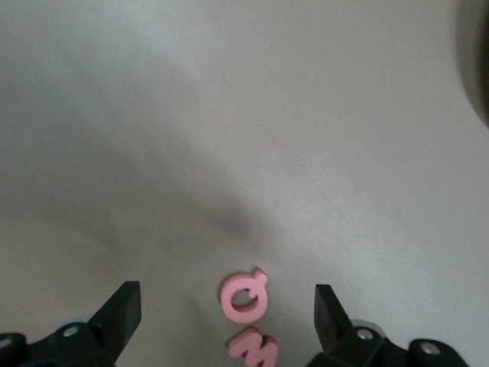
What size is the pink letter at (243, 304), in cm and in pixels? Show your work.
True span ≈ 3.4 cm
Endpoints: (243, 273), (244, 322)
Apparent span = √((244 - 243)² + (322 - 273)²) = 49 px
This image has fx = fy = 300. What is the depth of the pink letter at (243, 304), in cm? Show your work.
Distance = focal length · true span / apparent span = 300 · 3.4 / 49 = 20.8 cm
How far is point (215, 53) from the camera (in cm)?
18.9
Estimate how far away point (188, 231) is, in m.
0.20
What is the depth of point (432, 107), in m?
0.20
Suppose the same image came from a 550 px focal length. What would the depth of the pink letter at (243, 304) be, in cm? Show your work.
Distance = focal length · true span / apparent span = 550 · 3.4 / 49 = 38.2 cm
